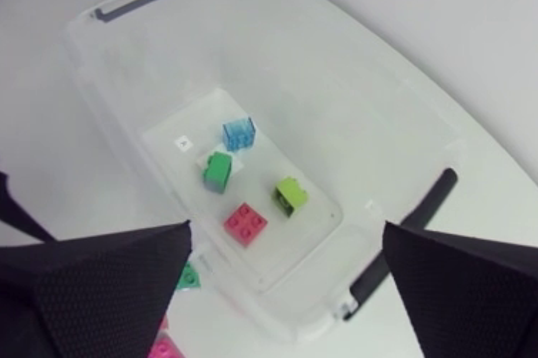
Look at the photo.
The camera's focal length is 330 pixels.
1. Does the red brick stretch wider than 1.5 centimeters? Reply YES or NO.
YES
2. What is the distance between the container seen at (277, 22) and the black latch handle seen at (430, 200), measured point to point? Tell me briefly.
It's about 20.4 centimeters.
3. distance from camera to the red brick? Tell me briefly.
I'd say 30.9 centimeters.
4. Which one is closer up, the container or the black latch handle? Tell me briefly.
The black latch handle is closer.
